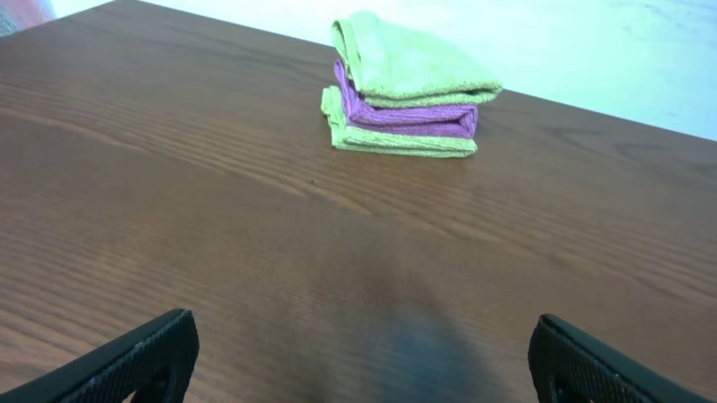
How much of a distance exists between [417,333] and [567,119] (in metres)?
0.438

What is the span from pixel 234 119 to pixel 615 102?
567 millimetres

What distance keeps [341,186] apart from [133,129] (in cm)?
22.0

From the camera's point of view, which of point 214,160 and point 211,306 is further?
point 214,160

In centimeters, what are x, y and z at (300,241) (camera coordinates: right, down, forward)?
(-4.9, 3.2, 29.4)

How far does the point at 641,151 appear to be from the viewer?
49.1 cm

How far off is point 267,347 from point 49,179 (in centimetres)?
24.2

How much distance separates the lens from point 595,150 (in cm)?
47.2

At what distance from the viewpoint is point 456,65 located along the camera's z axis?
0.376 m

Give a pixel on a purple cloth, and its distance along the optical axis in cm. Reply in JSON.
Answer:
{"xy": [409, 115], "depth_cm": 36.7}

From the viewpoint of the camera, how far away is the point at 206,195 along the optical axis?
31.5cm

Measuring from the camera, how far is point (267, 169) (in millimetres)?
350

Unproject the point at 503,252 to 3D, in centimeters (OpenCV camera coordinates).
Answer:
(12.4, 4.4, 31.7)

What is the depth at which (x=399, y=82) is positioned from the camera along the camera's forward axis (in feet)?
1.146

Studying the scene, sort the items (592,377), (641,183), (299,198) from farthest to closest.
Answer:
(641,183)
(299,198)
(592,377)

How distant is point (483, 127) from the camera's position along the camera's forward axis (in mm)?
473

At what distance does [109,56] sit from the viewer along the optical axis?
1.532 feet

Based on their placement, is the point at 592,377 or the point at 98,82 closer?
the point at 592,377
